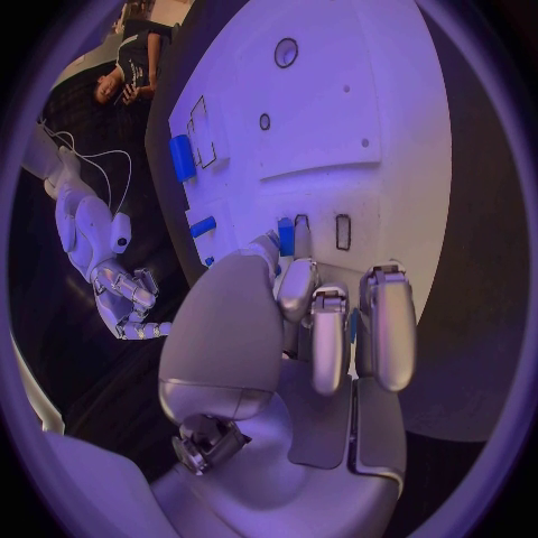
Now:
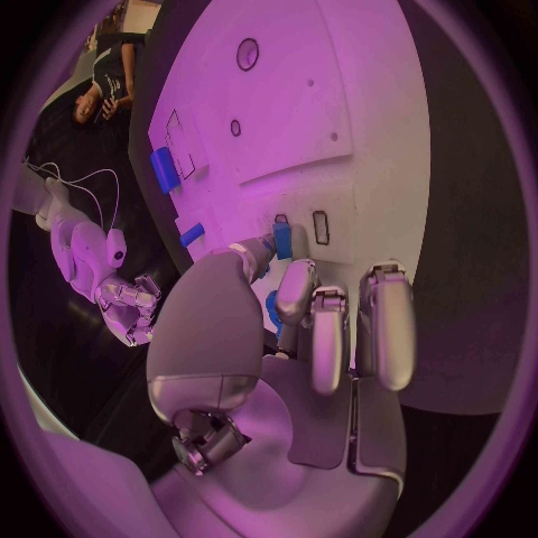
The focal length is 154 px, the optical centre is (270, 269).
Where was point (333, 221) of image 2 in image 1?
[356, 227]
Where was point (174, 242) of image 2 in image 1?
[180, 236]
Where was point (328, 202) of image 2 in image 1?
[353, 207]
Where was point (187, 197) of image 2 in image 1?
[202, 189]
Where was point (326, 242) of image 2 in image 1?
[347, 248]
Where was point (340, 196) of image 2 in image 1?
[365, 202]
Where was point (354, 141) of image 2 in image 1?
[383, 151]
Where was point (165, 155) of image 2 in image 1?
[184, 143]
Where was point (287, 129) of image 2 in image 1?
[319, 129]
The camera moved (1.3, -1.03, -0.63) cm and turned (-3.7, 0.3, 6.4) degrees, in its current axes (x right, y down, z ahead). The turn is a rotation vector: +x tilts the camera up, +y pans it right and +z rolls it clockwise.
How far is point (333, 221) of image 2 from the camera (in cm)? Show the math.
Same point in image 1: (356, 227)
Lens distortion: too large to triangulate
Estimated depth ≈ 10.8 cm
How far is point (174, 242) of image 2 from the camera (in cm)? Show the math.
Same point in image 1: (180, 236)
Lens distortion: too large to triangulate
Estimated depth ≈ 41.6 cm
